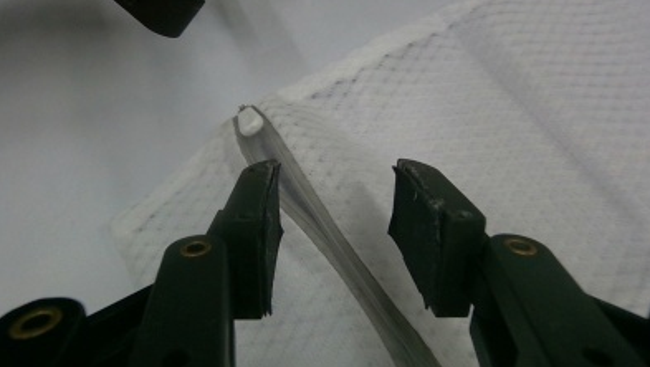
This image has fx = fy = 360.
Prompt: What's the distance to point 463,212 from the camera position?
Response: In this image, the depth of point 463,212 is roughly 7.5 centimeters.

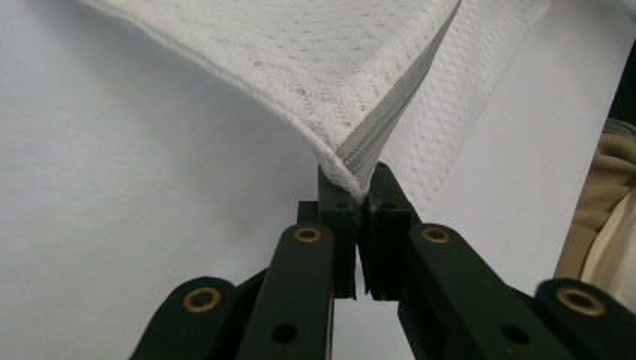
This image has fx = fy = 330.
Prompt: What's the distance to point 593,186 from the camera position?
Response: In this image, the depth of point 593,186 is roughly 22.1 centimeters.

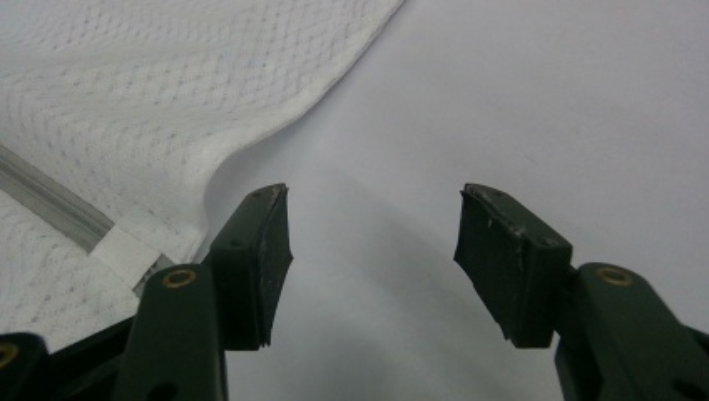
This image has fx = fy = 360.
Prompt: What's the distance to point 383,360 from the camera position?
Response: In this image, the depth of point 383,360 is roughly 12.1 centimeters.

